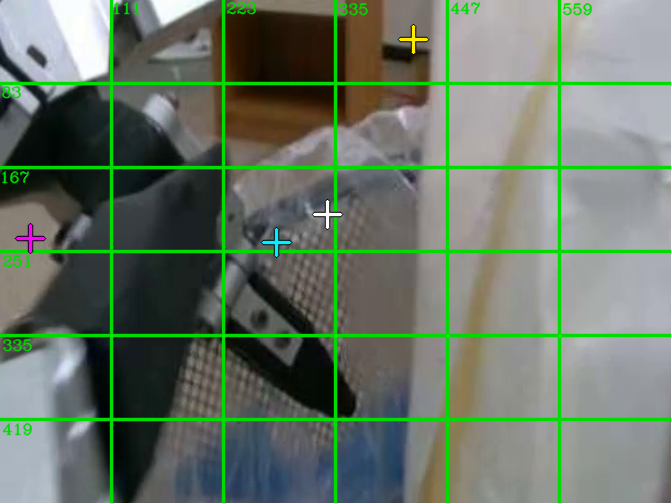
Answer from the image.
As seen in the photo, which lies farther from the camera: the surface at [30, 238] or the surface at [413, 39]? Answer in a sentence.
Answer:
The farther one is the surface at [413, 39].
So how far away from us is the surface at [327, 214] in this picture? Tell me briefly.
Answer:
Somewhere near 0.212 m.
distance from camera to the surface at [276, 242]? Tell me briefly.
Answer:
Around 0.210 m.
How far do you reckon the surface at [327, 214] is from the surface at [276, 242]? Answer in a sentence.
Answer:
They're about 0.019 m apart.
